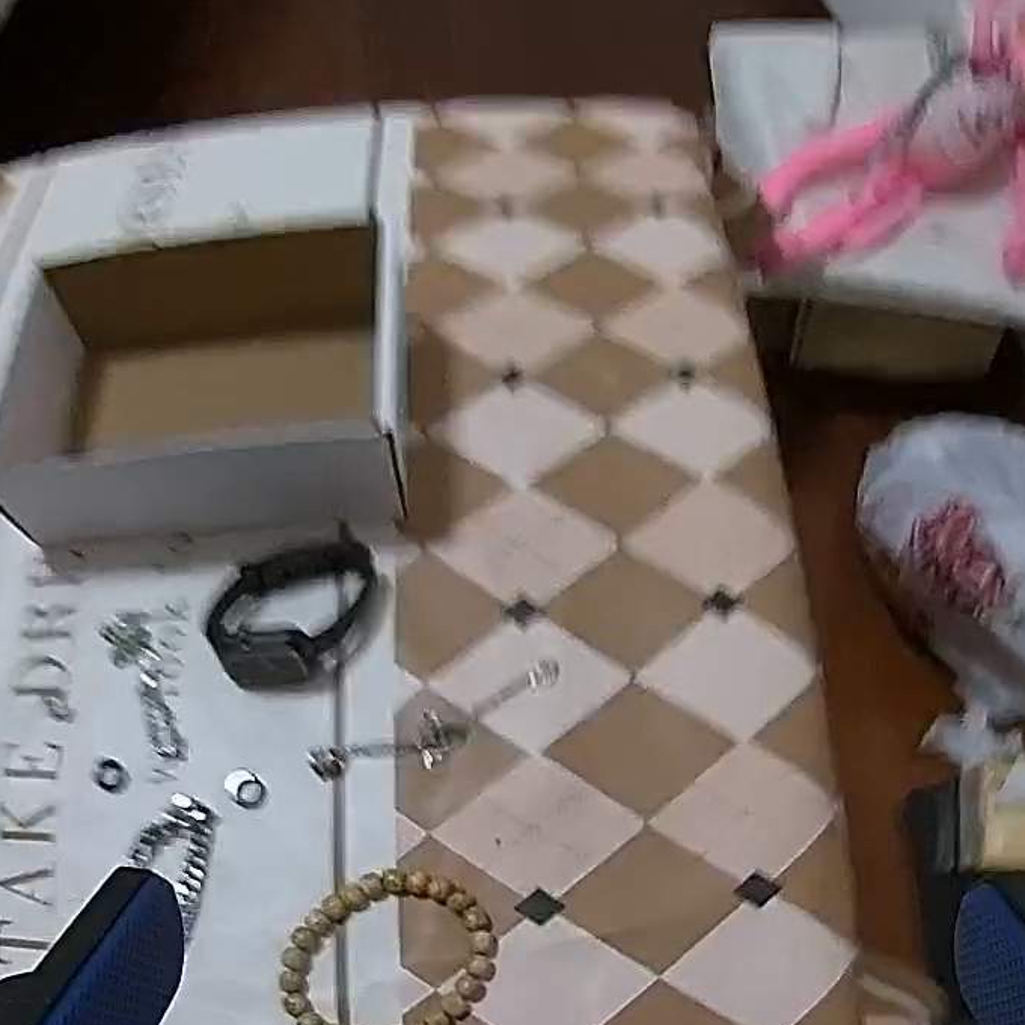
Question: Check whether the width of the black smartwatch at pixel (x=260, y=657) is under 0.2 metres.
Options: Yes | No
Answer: Yes

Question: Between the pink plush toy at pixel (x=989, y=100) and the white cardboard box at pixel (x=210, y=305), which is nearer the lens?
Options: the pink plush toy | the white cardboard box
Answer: the white cardboard box

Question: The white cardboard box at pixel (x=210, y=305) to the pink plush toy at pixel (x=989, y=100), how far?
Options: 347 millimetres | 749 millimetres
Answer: 749 millimetres

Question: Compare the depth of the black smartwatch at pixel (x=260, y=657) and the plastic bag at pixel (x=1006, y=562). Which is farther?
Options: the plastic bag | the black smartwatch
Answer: the plastic bag

